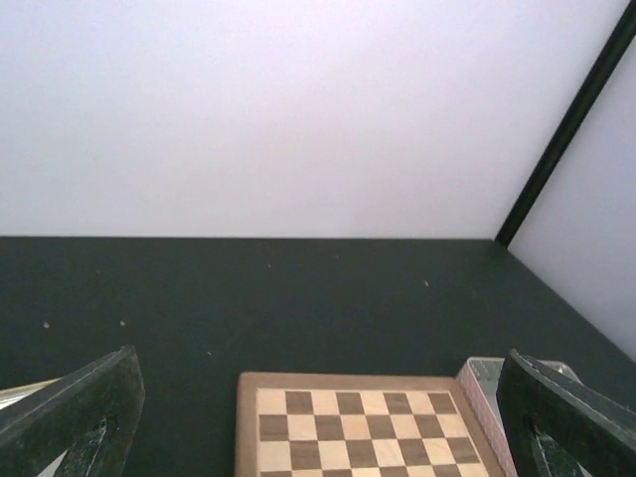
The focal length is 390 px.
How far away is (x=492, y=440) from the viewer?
0.452 metres

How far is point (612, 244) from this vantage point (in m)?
0.770

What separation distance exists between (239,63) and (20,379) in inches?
19.23

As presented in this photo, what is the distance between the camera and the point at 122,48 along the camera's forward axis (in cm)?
52.1

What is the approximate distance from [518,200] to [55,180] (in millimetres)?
956

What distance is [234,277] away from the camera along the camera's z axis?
2.065 ft

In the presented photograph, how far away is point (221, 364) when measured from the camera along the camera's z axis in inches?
19.20

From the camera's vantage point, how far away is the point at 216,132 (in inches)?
24.65

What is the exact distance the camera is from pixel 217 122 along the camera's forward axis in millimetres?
617

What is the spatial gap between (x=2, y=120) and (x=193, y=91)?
0.256 metres

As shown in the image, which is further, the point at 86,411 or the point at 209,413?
the point at 209,413

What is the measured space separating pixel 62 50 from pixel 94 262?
294mm

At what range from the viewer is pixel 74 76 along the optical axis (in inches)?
20.52

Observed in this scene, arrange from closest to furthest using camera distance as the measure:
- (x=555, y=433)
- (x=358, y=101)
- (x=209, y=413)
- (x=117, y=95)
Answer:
(x=555, y=433), (x=209, y=413), (x=117, y=95), (x=358, y=101)

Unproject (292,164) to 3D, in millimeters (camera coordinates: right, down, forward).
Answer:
(-49, -138, 703)

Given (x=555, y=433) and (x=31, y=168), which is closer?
(x=555, y=433)

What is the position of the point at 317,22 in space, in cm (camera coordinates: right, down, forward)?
(-0.3, -32.7, 57.8)
